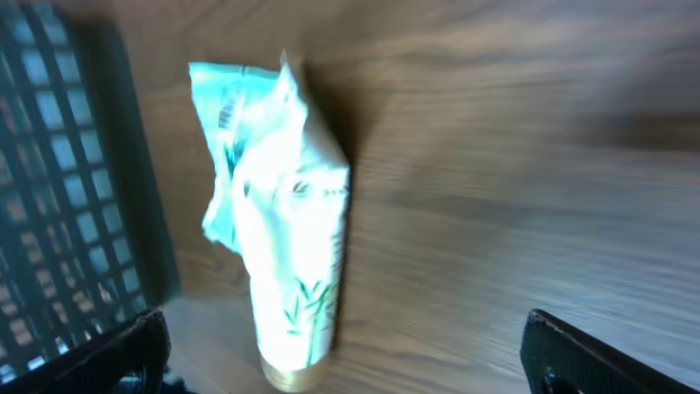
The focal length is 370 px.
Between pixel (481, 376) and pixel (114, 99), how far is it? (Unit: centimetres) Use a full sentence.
The vector from pixel (114, 99) to pixel (481, 376) has a length of 39.2 centimetres.

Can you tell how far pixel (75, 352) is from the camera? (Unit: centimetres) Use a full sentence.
The distance from the camera to pixel (75, 352) is 6.8 centimetres.

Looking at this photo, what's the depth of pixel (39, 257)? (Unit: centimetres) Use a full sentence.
Looking through the camera, pixel (39, 257) is about 31.8 centimetres away.

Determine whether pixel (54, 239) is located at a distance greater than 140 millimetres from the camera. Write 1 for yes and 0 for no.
1

